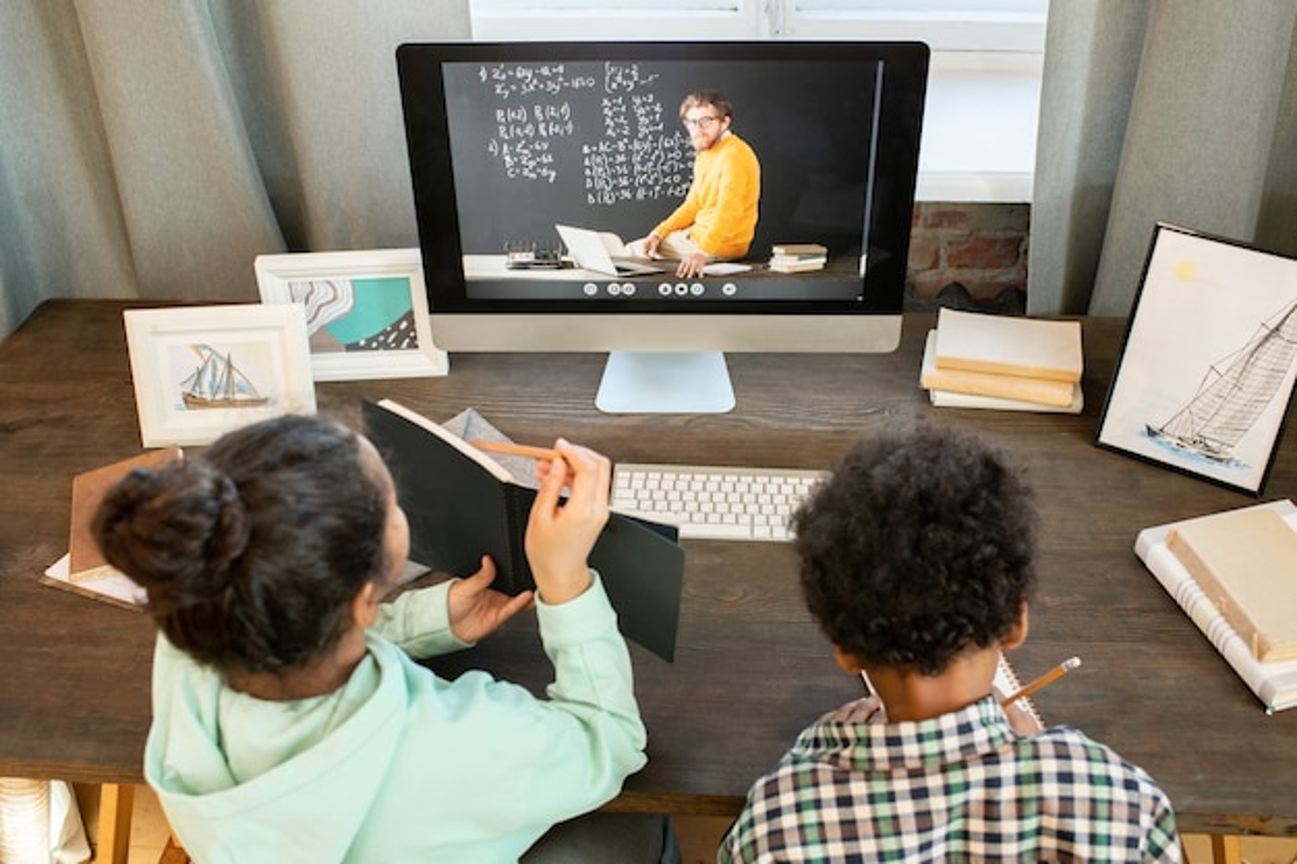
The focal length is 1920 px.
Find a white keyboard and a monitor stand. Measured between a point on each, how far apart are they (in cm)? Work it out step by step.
White keyboard: at (713, 498), depth ≈ 232.4 cm
Monitor stand: at (666, 384), depth ≈ 253.3 cm
Gap in the image plane ≈ 15.3 cm
Depth gap = 253.3 - 232.4 = 20.9 cm
Straight-line distance = sqrt(gap in the image plane^2 + depth gap^2) = sqrt(15.3^2 + 20.9^2) = 25.9 cm
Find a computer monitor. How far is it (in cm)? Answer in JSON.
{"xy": [632, 177], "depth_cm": 230.8}
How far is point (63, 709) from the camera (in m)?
2.063
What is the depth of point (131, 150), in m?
2.707
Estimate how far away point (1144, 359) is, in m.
2.355
